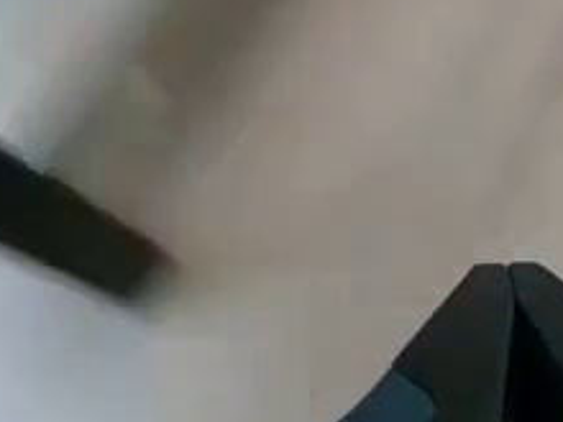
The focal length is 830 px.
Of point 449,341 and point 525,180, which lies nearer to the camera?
point 449,341
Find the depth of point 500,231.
5.2 inches
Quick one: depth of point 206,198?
5.9 inches
